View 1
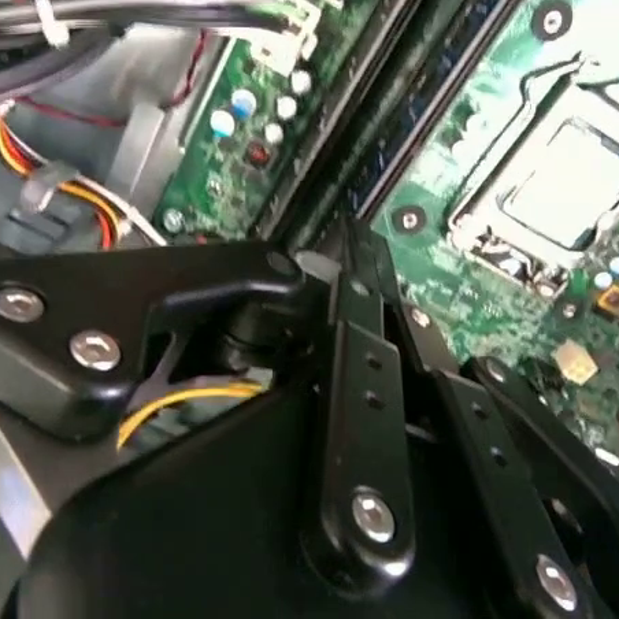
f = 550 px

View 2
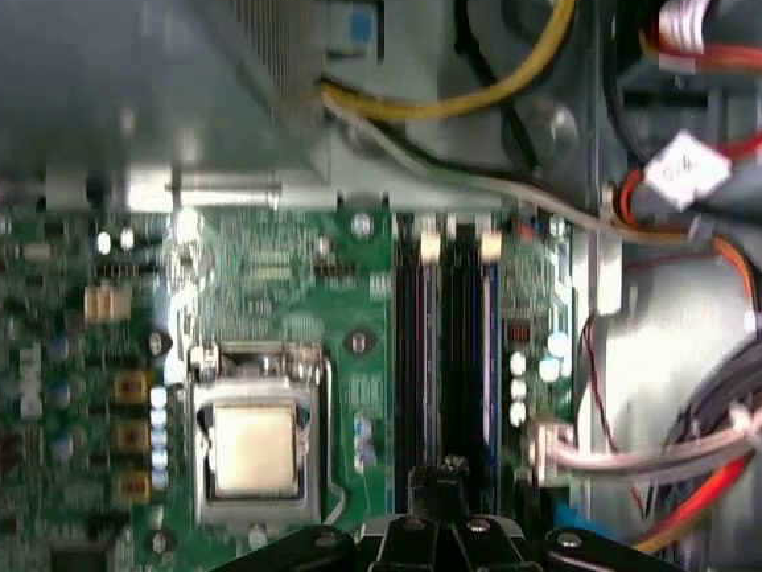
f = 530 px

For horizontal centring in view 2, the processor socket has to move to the right.
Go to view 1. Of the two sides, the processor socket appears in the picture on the right.
